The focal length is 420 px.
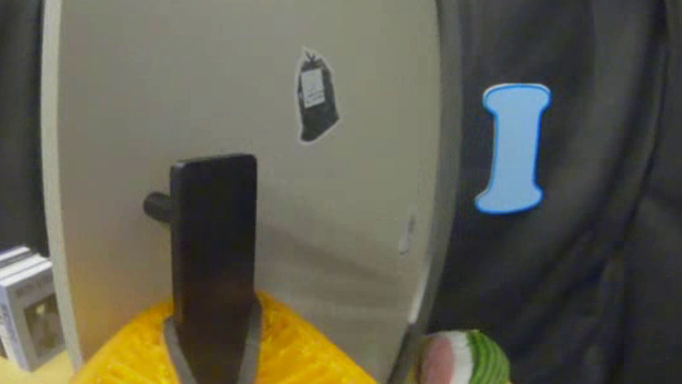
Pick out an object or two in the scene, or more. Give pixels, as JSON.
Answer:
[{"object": "cabinet door", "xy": [212, 17]}, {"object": "dark upright handle", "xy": [213, 242]}, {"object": "short peg", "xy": [157, 206]}]

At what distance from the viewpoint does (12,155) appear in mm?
846

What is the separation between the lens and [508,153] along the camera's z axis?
35.30 inches

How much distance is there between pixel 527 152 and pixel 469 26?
337mm

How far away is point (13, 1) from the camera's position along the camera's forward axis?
2.402 feet

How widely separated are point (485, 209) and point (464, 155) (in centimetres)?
15.3

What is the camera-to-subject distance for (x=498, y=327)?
104.5cm

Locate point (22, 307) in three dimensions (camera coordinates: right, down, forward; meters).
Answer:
(-0.537, 0.271, 0.576)

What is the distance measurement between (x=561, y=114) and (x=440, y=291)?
54.7 cm

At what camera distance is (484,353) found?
74.0cm

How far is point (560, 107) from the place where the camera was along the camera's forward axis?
852mm

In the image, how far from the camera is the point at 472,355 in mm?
737

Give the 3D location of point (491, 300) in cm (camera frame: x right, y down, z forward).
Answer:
(40.2, 32.7, 101.6)

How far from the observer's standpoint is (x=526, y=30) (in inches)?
31.92
